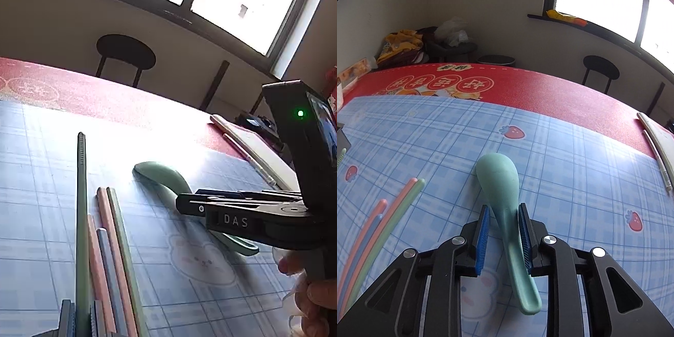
(1) How far does the camera sit from the spot at (242, 336)?
A. 19.7cm B. 117.6cm C. 64.9cm D. 35.8cm
Solution: A.
(2) How far does the camera sit from the spot at (24, 80)?
A. 40.5cm B. 26.1cm
Solution: A.
(3) How far does the camera sit from the spot at (246, 285)?
A. 25.0cm B. 17.4cm C. 36.0cm
Solution: A.
(4) How far does the camera sit from the spot at (178, 204)?
A. 62.8cm B. 29.0cm C. 136.1cm
Solution: B.
(5) How far does the camera sit from the spot at (220, 287)?
A. 22.9cm B. 47.5cm C. 11.1cm D. 5.3cm
Solution: A.
(6) How far does the camera sit from the spot at (289, 10)?
A. 83.6cm B. 168.6cm C. 118.7cm
Solution: B.
(7) What's the depth of the spot at (158, 60) in this frame?
A. 138.1cm B. 204.3cm
Solution: A.
